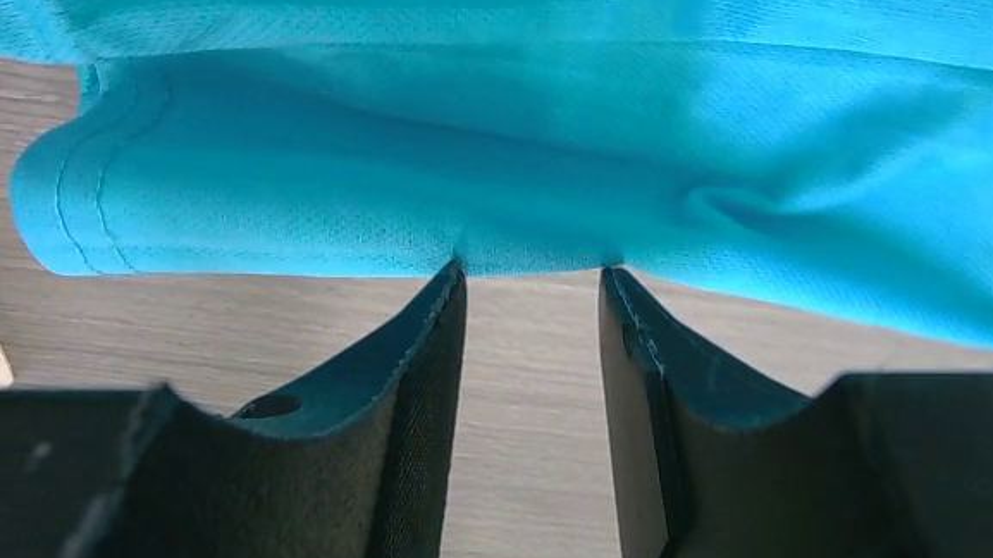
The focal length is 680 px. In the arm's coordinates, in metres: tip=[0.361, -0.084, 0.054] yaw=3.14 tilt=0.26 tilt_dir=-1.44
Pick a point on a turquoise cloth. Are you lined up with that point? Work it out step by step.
Turquoise cloth: pixel (735, 33)
Going straight down, the gripper lands at: (539, 244)
Error right in the image ≈ 0.043 m
Error up in the image ≈ 0.044 m
Image right, in the arm's axes = (cos(yaw), sin(yaw)) = (cos(3.14), sin(3.14)) = (-1.000, 0.002)
Image up, in the arm's axes = (-sin(yaw), cos(yaw)) = (-0.002, -1.000)
Move = error right × image right + error up × image up = 0.043 × (-1.000, 0.002) + 0.044 × (-0.002, -1.000) = (-0.043, -0.044) m
Goal = tip + move = (0.361, -0.084) + (-0.043, -0.044) = (0.318, -0.128) m
Length of the move = √((-0.043)² + (-0.044)²) = 0.062 m
Lined up (within 0.02 m)? 0.062 ≥ 0.02, so no
